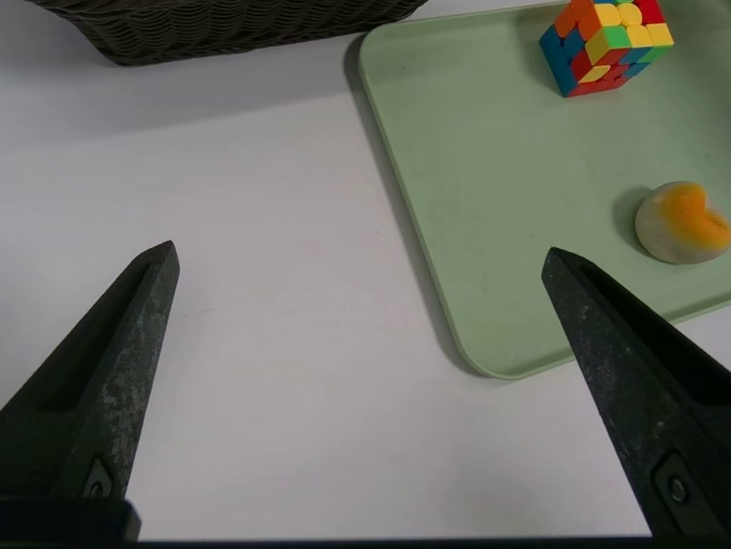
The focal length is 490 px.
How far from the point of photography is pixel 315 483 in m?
0.279

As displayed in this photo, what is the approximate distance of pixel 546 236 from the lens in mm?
360

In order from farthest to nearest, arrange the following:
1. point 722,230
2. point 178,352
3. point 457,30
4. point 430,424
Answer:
point 457,30, point 722,230, point 430,424, point 178,352

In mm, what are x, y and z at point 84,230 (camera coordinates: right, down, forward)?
(-171, -27, 285)

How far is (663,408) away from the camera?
8.4 centimetres

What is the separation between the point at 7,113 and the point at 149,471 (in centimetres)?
23.9

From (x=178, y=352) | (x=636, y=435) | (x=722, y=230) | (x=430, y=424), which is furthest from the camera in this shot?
(x=722, y=230)

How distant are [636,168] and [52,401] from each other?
429 mm

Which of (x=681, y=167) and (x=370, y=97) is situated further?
(x=681, y=167)

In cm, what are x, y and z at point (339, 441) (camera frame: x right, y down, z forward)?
(-1.6, 9.9, 28.8)

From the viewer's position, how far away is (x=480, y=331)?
0.328m

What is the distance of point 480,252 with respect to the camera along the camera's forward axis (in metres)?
0.344

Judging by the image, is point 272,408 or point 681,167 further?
point 681,167

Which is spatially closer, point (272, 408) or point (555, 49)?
point (272, 408)

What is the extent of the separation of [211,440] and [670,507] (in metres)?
0.239

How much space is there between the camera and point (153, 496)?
256 millimetres

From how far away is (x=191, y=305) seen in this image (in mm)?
288

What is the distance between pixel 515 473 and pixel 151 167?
29.9 cm

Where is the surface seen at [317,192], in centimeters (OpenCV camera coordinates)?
(-3.3, -5.5, 32.9)

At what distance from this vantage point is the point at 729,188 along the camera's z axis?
41.5cm

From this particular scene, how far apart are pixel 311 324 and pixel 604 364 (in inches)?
8.53

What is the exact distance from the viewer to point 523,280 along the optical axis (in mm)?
346

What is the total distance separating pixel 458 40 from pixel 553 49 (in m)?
0.075
